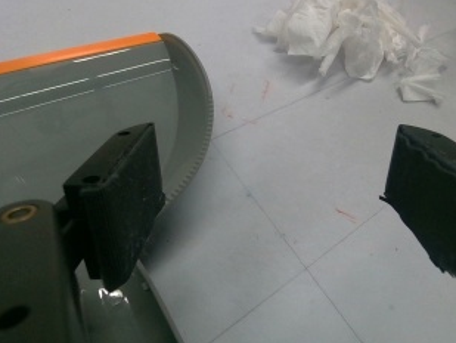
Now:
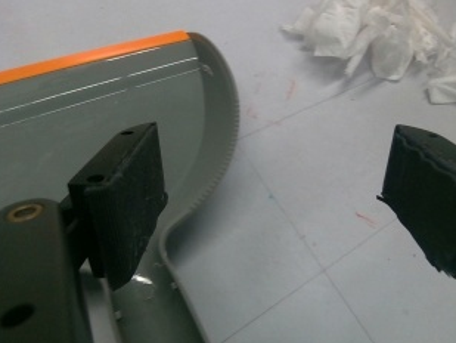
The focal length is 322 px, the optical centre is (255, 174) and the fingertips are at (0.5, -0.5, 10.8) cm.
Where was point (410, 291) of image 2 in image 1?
[395, 286]
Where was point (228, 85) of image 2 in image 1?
[202, 85]
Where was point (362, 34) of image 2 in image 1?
[333, 35]
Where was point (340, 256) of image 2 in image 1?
[322, 253]
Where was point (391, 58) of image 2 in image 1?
[363, 58]
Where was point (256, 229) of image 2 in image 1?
[234, 229]
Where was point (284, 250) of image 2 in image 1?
[264, 249]
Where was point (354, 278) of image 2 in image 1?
[338, 275]
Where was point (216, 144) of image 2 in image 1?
[189, 142]
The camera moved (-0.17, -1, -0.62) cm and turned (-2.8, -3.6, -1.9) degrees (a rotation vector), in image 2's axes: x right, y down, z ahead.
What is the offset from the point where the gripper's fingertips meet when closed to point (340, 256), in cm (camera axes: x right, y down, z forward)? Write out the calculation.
Match in image 1: (322, 253)
Lens distortion: small
With the camera's turn undone = (322, 253) rotated by (2.8, 3.6, 1.9) degrees = (340, 240)
Shift in y = 240 − 256 = -16 px
Pixels from centre = 240 − 174 = 66 px
Depth = (focal length × move down − pixels from centre × move ahead) ÷ shift = (322 × (-1) − 66 × (-0.62)) ÷ (-16) = (-322 − (-40.92)) ÷ (-16) = -281.08 ÷ (-16) = 17.6 cm
Right of the camera = (x − centre x) × depth ÷ focal length = (340 − 255) × 17.6 ÷ 322 = 4.6 cm
Down from the camera = (y − centre y) × depth ÷ focal length = (256 − 174) × 17.6 ÷ 322 = 4.5 cm
Offset = (right, down, depth) − fingertips = (4.6, 4.5, 17.6) − (0.5, -0.5, 10.8) = (4.1, 5.0, 6.8) cm
If I closed now, would that point be between the fingertips? no
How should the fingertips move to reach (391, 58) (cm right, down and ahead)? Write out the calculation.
Match in image 1: (363, 58)
Lens distortion: small
With the camera's turn undone = (363, 58) rotated by (2.8, 3.6, 1.9) degrees = (393, 41)
Shift in y = 41 − 58 = -17 px
Pixels from centre = 41 − 174 = -133 px
Depth = (focal length × move down − pixels from centre × move ahead) ÷ shift = (322 × (-1) − (-133) × (-0.62)) ÷ (-17) = (-322 − 82.46) ÷ (-17) = -404.46 ÷ (-17) = 23.8 cm
Right of the camera ≈ 10.2 cm
Down from the camera ≈ -8.7 cm
Offset = (right, down, depth) − fingertips = (10.2, -8.7, 23.8) − (0.5, -0.5, 10.8) = (9.7, -8.2, 13.0) cm
If I closed now, would that point be between the fingertips? no
